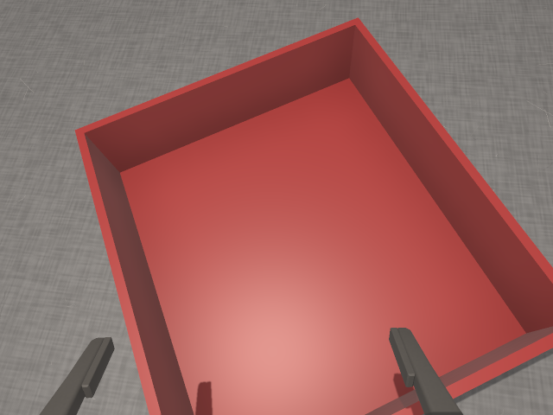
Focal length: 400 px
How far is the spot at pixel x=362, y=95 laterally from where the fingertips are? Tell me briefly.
About 84 mm right, I think.
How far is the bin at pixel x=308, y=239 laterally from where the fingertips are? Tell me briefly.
About 34 mm right, I think.
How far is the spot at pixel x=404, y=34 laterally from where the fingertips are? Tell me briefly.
About 129 mm right, I think.
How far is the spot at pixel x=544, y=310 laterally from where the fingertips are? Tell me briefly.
About 158 mm right, I think.
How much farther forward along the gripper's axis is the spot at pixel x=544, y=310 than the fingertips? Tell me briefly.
About 62 mm, forward only.
